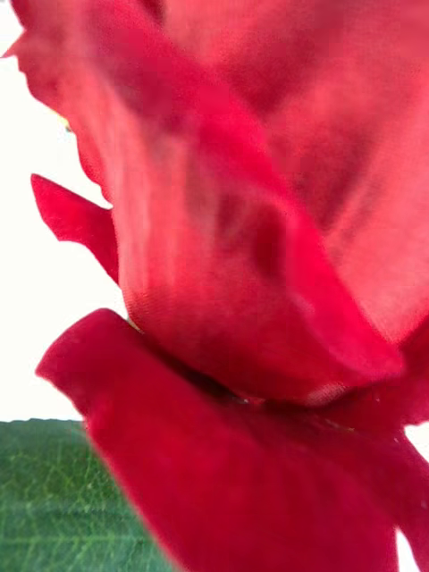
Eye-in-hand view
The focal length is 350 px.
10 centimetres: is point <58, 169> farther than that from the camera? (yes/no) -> Yes.
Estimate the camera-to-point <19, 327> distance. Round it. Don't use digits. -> Nineteen centimetres.
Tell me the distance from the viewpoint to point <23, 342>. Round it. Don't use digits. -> Nineteen centimetres.
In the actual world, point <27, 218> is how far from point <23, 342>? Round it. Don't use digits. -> Seven centimetres.
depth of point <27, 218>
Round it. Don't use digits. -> Nineteen centimetres.
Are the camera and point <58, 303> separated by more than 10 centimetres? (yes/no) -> Yes.
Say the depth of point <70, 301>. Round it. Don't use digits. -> Twenty centimetres.
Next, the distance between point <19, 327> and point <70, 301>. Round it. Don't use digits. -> Three centimetres.
